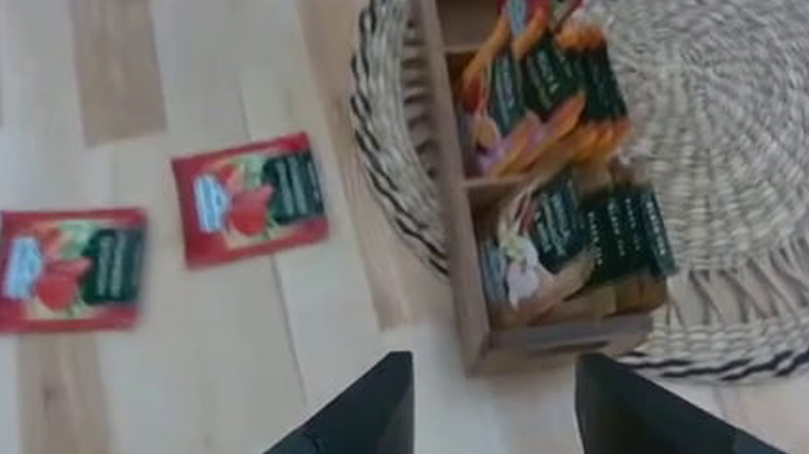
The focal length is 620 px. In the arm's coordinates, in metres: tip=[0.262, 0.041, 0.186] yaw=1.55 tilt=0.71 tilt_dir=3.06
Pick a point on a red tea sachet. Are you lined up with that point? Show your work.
Red tea sachet: pixel (67, 256)
Going straight down, the gripper lands at: (438, 448)
Error right in the picture ≈ -0.193 m
Error up in the picture ≈ 0.094 m
Picture right, in the arm's axes = (cos(yaw), sin(yaw)) = (cos(1.55), sin(1.55)) = (0.021, 1.000)
Picture up, in the arm's axes = (-sin(yaw), cos(yaw)) = (-1.000, 0.021)
Move = error right × picture right + error up × picture up = -0.193 × (0.021, 1.000) + 0.094 × (-1.000, 0.021) = (-0.098, -0.191) m
Target = tip + move = (0.262, 0.041) + (-0.098, -0.191) = (0.164, -0.150) m
Length of the move = √((-0.098)² + (-0.191)²) = 0.215 m
Lined up (within 0.02 m)? 0.215 ≥ 0.02, so no
